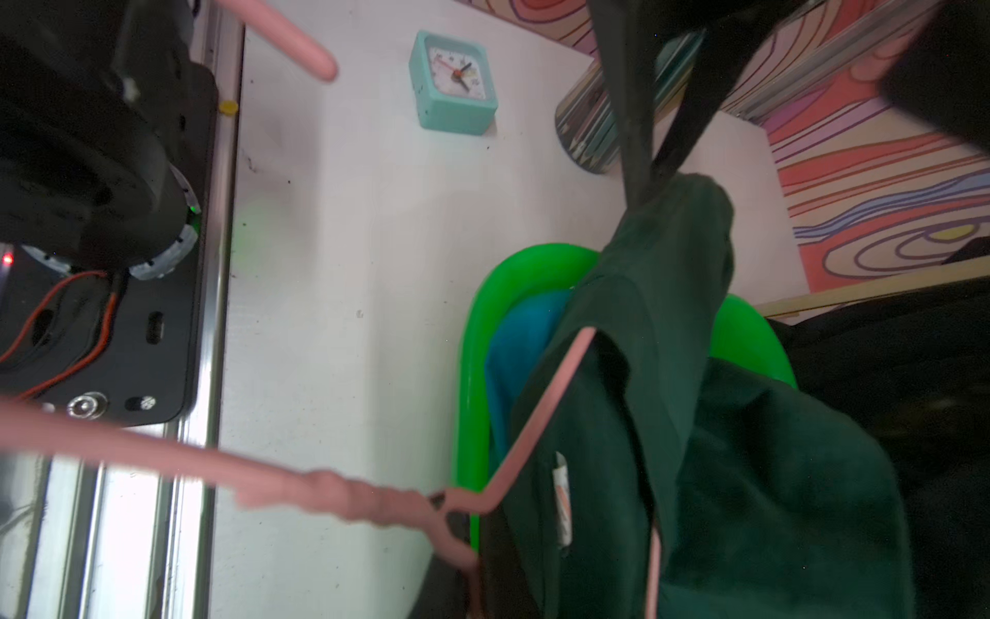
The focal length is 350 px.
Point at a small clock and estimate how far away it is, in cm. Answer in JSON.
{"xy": [448, 63], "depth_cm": 27.8}
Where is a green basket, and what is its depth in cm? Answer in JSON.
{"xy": [541, 269], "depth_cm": 18.5}
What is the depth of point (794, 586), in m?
0.12
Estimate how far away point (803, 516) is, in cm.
13.7
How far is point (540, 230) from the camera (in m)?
0.32
